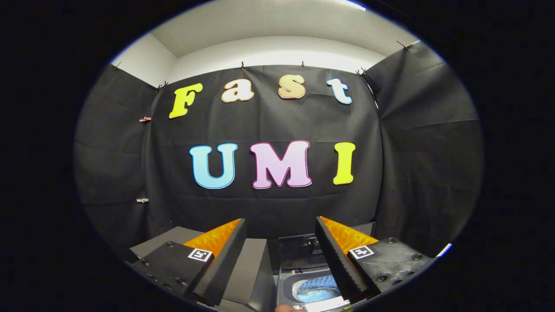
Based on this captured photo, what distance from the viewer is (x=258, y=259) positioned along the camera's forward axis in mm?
274

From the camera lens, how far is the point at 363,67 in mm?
872

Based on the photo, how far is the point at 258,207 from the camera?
812 millimetres

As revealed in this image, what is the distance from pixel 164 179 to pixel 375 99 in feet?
5.971

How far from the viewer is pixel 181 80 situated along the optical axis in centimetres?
81.2

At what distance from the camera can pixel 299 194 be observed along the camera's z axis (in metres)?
0.830

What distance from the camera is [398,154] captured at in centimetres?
73.4

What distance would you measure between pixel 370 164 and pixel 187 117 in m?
1.356

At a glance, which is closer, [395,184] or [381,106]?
[395,184]

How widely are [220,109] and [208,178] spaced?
0.521 m

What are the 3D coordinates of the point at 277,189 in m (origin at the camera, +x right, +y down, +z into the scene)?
(-0.019, 0.188, 0.825)

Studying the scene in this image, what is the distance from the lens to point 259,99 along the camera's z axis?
0.844 meters

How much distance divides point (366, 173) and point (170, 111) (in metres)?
1.571

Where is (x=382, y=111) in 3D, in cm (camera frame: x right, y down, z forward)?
(79.9, -45.6, 83.2)

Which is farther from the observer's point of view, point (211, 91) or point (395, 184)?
point (211, 91)

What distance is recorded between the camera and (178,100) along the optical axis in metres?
0.803
